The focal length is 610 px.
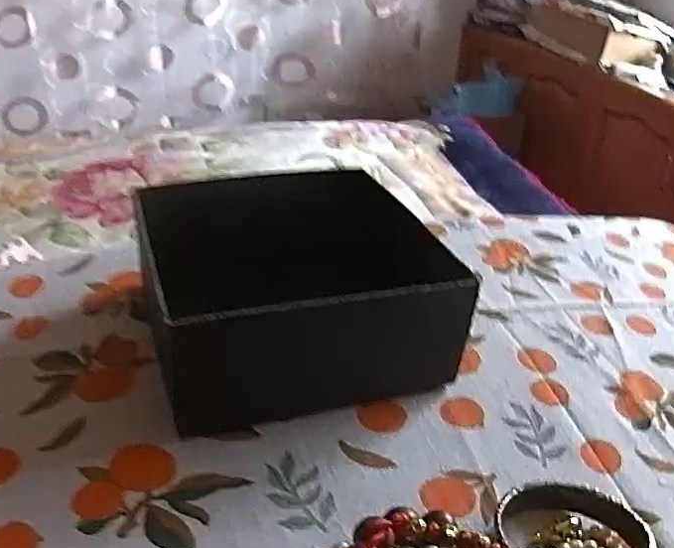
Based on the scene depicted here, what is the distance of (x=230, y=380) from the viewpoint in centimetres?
22.4

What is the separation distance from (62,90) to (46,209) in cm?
106.6

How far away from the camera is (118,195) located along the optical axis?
1086mm

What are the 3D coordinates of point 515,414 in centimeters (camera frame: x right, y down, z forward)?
(8.2, 6.1, 26.3)

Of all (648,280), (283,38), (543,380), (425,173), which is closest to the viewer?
(543,380)

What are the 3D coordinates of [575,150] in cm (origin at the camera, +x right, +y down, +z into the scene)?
(73.6, -41.0, 178.8)

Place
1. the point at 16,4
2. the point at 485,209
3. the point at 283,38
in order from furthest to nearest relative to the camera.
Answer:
the point at 283,38, the point at 16,4, the point at 485,209

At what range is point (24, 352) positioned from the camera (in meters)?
0.272

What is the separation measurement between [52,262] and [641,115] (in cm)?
161.6

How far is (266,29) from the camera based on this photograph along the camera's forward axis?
2.028m

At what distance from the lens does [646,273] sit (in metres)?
0.406

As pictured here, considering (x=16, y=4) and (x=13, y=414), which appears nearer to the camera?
(x=13, y=414)

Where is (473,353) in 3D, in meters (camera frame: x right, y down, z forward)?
(0.069, 0.039, 0.299)

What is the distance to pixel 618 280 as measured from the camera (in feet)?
1.272

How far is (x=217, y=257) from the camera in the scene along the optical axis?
32.7 cm

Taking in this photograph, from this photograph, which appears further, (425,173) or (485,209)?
(425,173)

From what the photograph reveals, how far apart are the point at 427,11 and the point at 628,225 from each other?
1.939 meters

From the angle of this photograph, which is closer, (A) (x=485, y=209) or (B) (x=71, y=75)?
(A) (x=485, y=209)

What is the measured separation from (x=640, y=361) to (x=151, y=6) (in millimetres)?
1972

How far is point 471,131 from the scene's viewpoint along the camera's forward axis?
1502 millimetres

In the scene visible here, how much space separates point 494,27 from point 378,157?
118.5 cm

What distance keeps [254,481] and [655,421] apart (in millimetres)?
198

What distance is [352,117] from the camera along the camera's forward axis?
226.6cm
